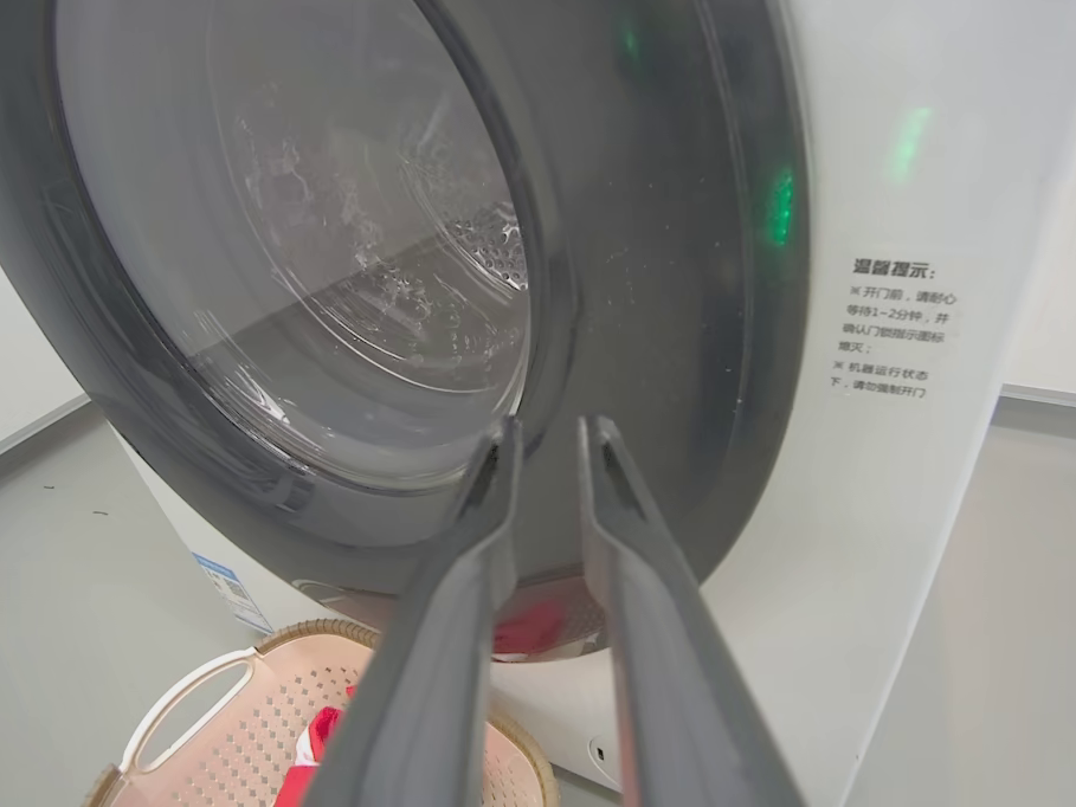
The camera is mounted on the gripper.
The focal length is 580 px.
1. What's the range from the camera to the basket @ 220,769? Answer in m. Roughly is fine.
0.40 metres.
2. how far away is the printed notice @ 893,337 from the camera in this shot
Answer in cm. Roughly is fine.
The printed notice @ 893,337 sits about 16 centimetres away.
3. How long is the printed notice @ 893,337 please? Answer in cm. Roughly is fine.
Roughly 4 centimetres at its longest.
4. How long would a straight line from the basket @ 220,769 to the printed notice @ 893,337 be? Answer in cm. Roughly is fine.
It's about 48 centimetres.
